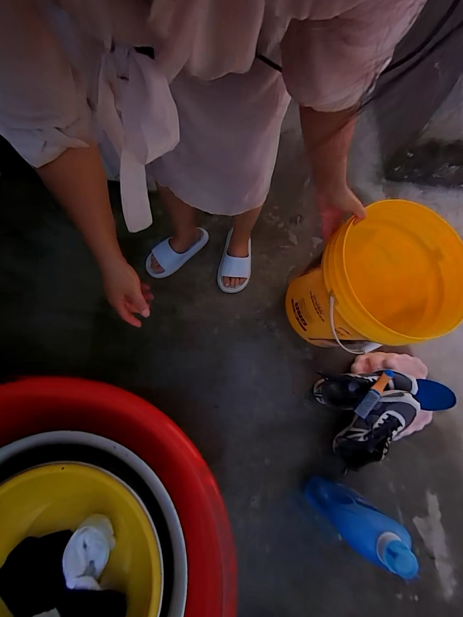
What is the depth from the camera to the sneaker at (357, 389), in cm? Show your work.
Edge pixels: (313, 393), (417, 389)
Real size across the line of sight ≈ 31.5 cm
Size in pixels = √((417 - 313)² + (393 - 389)²) = 104 px
Focal length ≈ 280 px
Distance from the camera = focal length × real size / size in pixels = 280 × 31.5 / 104 = 84.8 cm
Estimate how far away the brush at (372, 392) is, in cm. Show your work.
Edge pixels: (391, 370), (358, 416)
Real size across the line of sight ≈ 16.3 cm
Size in pixels = √((391 - 358)² + (416 - 370)²) = 57 px
Distance from the camera = focal length × real size / size in pixels = 280 × 16.3 / 57 = 80.1 cm
